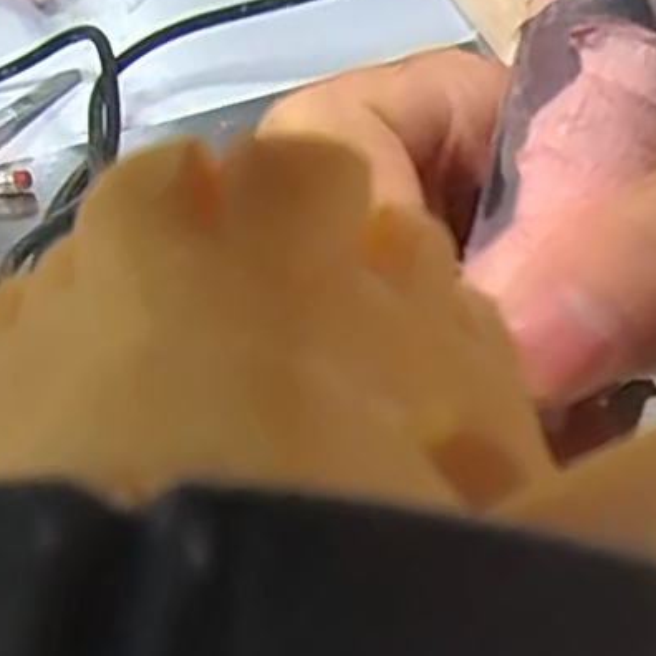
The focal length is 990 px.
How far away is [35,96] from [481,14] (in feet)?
0.608

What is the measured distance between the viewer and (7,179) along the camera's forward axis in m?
0.336

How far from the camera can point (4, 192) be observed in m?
0.337

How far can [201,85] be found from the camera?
0.398m

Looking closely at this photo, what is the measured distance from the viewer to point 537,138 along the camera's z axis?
6.28 inches

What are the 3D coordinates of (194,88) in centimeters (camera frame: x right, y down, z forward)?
(-5.3, -9.3, 39.5)

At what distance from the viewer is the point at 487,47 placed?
41.5 centimetres

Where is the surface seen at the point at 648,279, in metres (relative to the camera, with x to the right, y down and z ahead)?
(0.042, -0.006, 0.140)

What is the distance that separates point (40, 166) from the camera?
1.143 ft

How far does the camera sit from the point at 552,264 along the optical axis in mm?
147

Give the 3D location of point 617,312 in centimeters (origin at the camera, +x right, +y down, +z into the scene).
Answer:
(3.8, -0.2, 14.0)

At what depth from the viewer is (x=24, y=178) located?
337 mm

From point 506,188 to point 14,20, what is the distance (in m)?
0.358

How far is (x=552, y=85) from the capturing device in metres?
0.162
